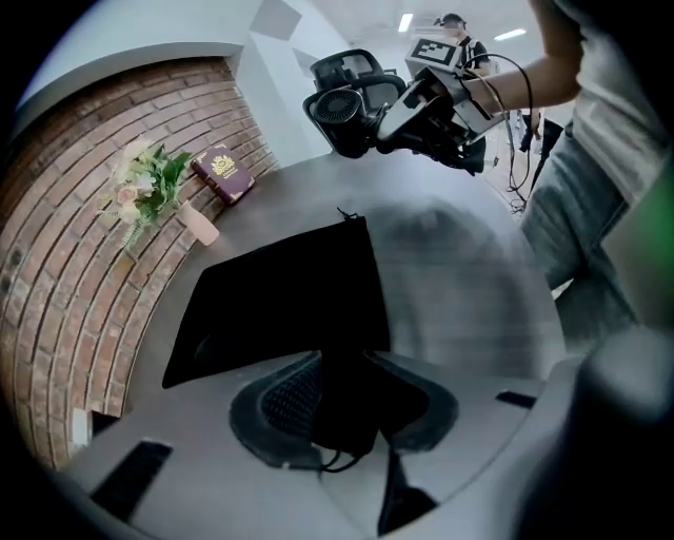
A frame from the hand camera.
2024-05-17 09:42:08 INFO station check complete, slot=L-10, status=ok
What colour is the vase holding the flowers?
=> Pale pink
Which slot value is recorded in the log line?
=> L-10
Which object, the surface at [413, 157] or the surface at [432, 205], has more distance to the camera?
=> surface at [413, 157]
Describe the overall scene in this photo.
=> A wide-angle view looks over a grey table with a flat black drawstring bag lying on it, next to a brick wall with a vase of flowers and a dark book nearby. A person in jeans stands at the right, holding a black gripper device with a square marker on it. Another person wearing a cap is in the background.
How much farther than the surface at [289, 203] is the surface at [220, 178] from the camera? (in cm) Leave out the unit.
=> 10.1
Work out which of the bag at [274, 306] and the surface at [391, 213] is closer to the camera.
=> bag at [274, 306]
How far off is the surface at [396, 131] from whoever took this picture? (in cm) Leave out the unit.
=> 15.6
